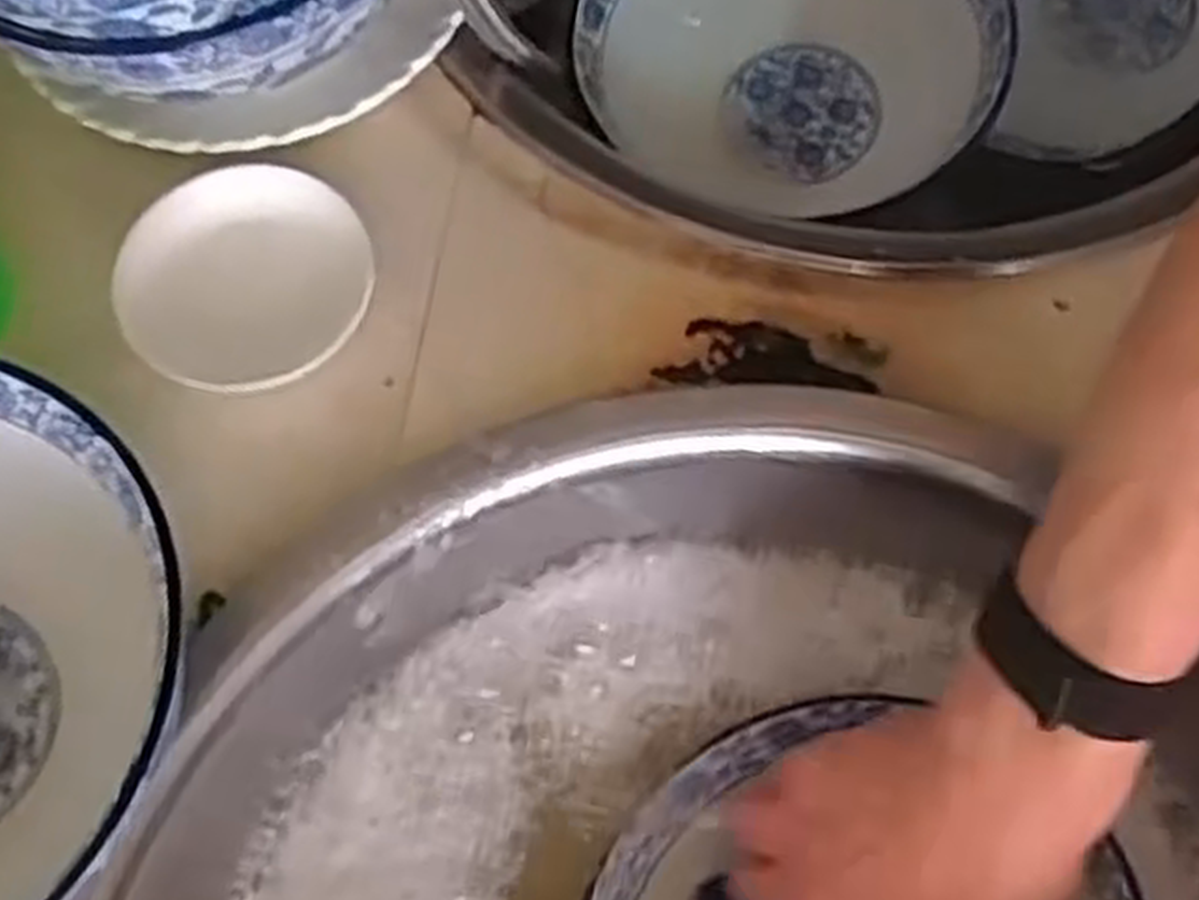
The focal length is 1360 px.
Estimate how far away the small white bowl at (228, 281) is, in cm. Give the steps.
Opposite edges: (110, 276), (376, 276)
Real span ≈ 10.0 cm
Apparent span = 376 - 110 = 266 px
Distance from the camera = focal length * real span / apparent span = 1360 * 10.0 / 266 = 51.1 cm
